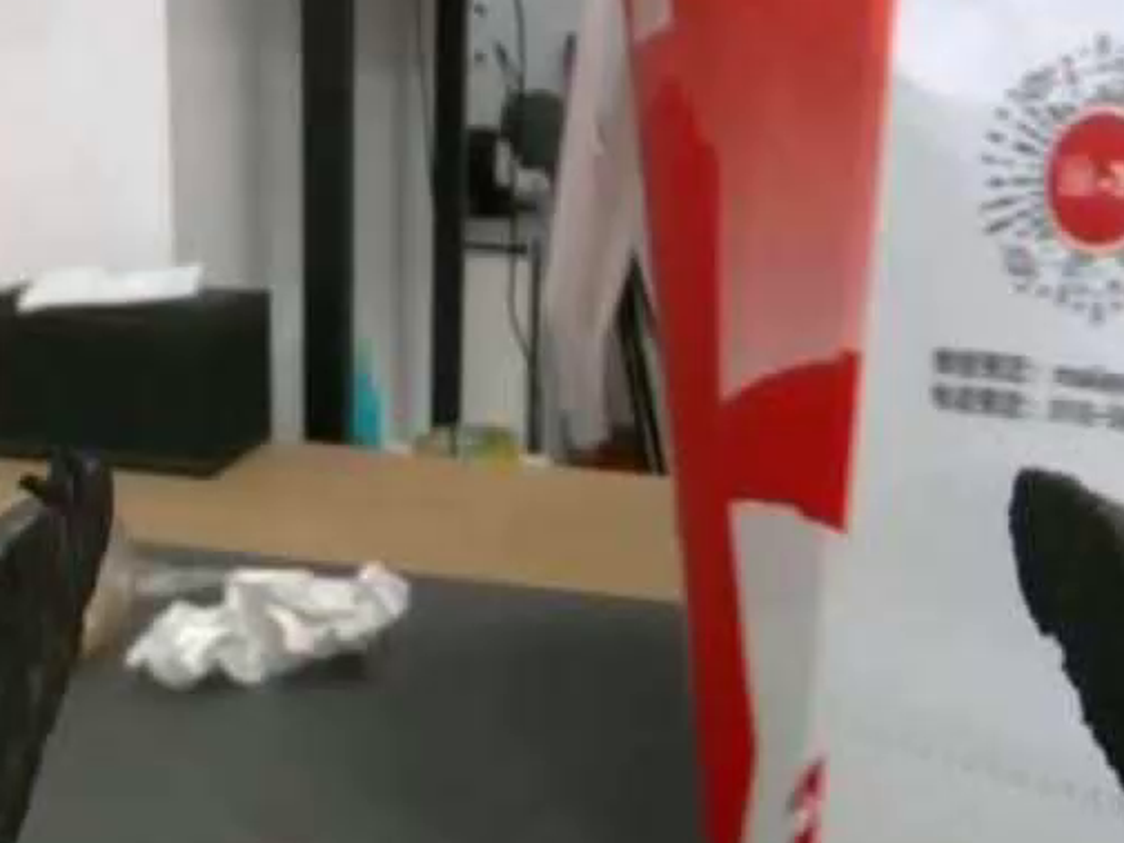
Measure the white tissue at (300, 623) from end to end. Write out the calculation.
True span ≈ 12.5 cm
Edge pixels: (143, 633), (399, 617)
Apparent span = sqrt((399 - 143)^2 + (633 - 617)^2) = 256 px
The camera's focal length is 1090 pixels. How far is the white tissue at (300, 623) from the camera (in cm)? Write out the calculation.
Distance = focal length * true span / apparent span = 1090 * 12.5 / 256 = 53.2 cm
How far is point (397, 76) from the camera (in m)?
1.438
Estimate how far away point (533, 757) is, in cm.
46.3
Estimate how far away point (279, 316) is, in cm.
119.5
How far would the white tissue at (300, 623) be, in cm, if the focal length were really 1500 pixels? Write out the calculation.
Distance = focal length * true span / apparent span = 1500 * 12.5 / 256 = 73.2 cm
